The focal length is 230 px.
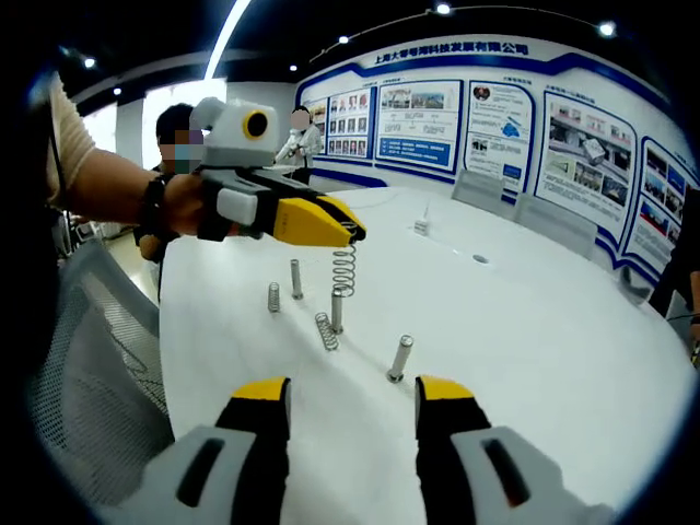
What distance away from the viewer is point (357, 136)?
2.896 meters

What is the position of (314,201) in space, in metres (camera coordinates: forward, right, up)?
(0.171, -0.030, 0.053)

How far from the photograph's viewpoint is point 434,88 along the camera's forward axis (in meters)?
1.761

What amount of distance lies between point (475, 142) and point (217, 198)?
7.650ft

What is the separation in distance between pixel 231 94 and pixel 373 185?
334.0cm

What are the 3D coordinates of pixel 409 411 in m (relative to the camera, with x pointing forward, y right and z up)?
(0.179, 0.051, -0.130)

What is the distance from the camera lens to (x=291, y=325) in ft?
0.896

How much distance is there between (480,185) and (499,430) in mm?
2096

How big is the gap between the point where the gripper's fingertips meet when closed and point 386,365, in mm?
113

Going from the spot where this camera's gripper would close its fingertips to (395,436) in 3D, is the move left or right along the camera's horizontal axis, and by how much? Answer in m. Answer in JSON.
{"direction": "right", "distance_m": 0.032}

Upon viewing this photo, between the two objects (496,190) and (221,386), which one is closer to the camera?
(221,386)

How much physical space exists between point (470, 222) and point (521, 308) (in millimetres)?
486

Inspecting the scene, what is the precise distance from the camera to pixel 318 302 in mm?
315

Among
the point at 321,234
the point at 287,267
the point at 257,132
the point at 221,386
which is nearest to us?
the point at 321,234

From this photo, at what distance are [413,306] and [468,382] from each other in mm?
137

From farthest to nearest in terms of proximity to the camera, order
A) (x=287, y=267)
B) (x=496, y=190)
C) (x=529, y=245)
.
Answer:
1. (x=496, y=190)
2. (x=529, y=245)
3. (x=287, y=267)

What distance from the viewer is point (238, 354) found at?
223 mm

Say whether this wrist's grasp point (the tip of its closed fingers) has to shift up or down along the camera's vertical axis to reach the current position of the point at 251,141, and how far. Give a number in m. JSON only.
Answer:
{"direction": "up", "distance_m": 0.173}

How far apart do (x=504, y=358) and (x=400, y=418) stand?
0.157m

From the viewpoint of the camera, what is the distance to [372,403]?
0.188 metres

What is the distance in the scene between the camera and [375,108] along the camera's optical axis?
2461 millimetres

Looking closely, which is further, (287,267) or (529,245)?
(529,245)

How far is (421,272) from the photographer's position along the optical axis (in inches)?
15.76

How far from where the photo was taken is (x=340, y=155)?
10.845ft

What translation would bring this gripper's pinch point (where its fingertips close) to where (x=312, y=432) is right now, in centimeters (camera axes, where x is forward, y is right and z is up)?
(3.3, -3.9, -7.6)

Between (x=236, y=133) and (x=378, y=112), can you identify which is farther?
(x=378, y=112)

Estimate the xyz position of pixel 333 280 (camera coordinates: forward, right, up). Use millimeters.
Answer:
(365, -33, -16)
